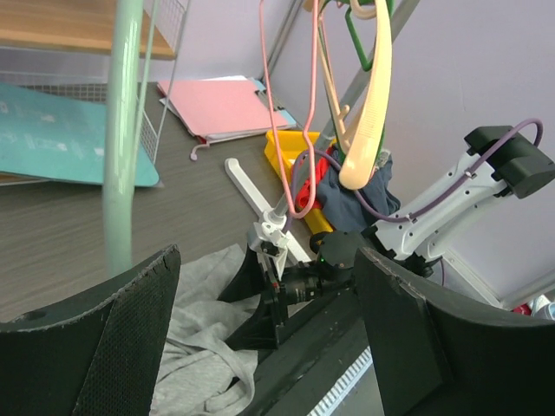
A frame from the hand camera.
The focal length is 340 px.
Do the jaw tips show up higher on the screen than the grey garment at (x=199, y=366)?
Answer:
Yes.
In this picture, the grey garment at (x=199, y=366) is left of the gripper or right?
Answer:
Left.
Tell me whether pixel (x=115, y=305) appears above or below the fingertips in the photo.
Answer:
Below.
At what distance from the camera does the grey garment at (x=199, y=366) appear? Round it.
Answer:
Approximately 17 in.
